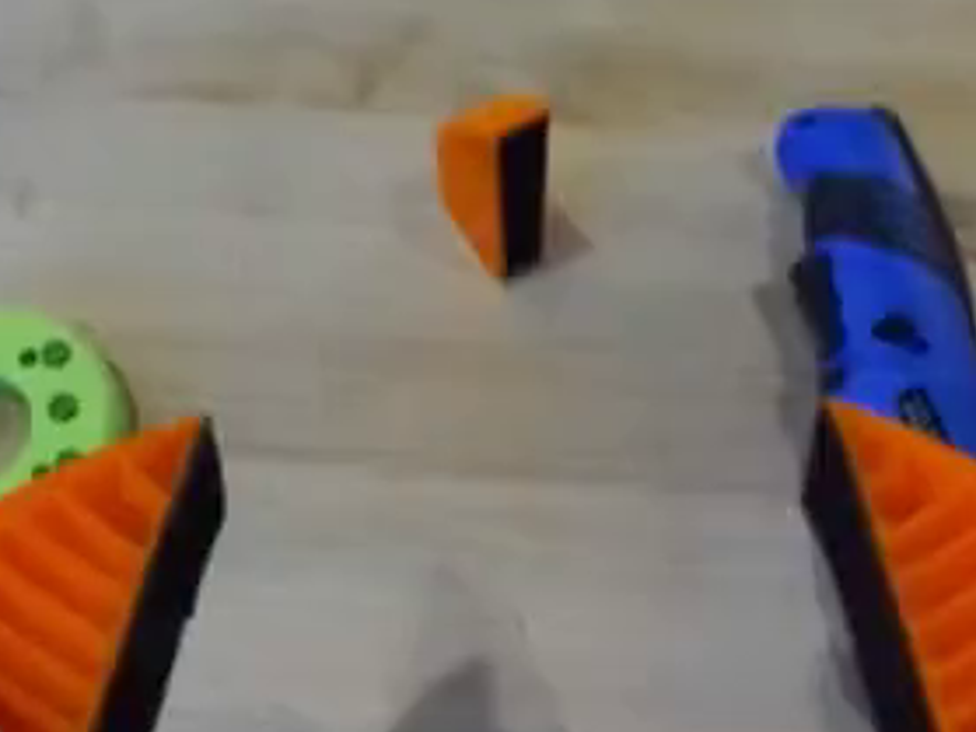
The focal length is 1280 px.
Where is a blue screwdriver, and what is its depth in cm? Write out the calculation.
Pixel: (890, 306)
Endpoints: (804, 318), (960, 267)
Span in pixels = √((960 - 804)² + (318 - 267)²) = 164 px
True span ≈ 5.0 cm
Distance from the camera = focal length · true span / span in pixels = 1280 · 5.0 / 164 = 39.0 cm
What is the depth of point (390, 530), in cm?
40.2
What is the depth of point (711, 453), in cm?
41.1
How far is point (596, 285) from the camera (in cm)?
43.7
